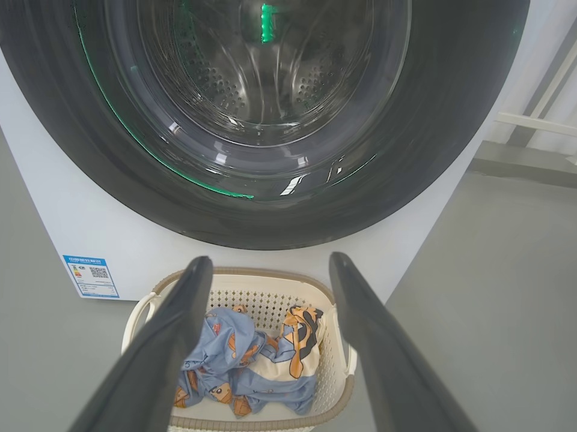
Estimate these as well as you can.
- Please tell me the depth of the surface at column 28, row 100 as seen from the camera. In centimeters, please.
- 27.3 cm.
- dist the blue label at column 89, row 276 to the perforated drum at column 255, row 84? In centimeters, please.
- 41.1 cm.
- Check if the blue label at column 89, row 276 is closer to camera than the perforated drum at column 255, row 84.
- No.
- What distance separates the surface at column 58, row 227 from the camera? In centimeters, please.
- 40.8 cm.
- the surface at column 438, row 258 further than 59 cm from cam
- Yes.
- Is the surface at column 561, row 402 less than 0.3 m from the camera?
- No.
